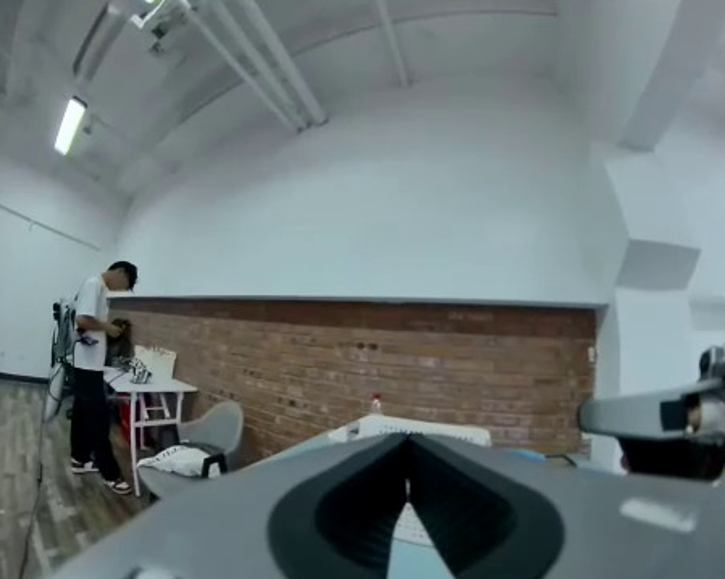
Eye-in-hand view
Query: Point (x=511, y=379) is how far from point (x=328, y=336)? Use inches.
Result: Around 36.9 in, point to point.
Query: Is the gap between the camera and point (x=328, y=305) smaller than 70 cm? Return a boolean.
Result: false
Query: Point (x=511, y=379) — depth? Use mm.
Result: It's roughly 896 mm from the lens.
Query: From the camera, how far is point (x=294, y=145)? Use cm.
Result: I'd say 175.1 cm.
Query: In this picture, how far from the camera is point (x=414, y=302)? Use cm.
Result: Estimated at 116.9 cm.
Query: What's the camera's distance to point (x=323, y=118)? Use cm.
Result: Around 170.3 cm.
